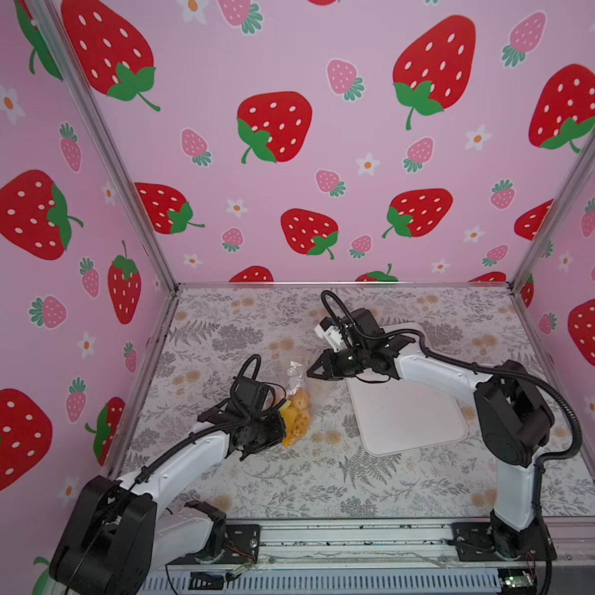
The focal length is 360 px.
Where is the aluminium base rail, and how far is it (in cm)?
(594, 556), 74.4 cm
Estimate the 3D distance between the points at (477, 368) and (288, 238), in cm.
76.1
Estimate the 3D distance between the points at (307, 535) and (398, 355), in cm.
44.9
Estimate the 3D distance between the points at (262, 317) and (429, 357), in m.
0.658
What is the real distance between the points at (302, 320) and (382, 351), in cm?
49.3
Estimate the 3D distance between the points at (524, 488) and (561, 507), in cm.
33.8
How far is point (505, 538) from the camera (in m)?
0.655
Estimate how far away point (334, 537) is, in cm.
77.4
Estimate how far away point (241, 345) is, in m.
1.088
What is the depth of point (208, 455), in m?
0.565
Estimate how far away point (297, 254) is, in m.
1.178
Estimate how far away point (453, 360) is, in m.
0.598
